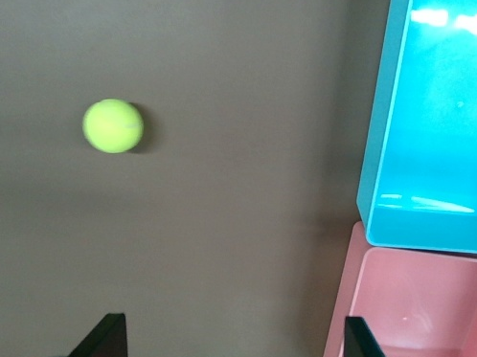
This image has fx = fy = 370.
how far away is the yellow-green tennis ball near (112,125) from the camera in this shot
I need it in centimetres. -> That's 44.6 cm.
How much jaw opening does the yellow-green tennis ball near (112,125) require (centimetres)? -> Approximately 7.2 cm.
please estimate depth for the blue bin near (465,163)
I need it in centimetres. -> The depth is 50.1 cm.
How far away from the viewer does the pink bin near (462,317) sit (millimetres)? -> Around 578 mm.
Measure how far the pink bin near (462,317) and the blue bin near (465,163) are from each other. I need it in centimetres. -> About 25.2 cm, straight-line.
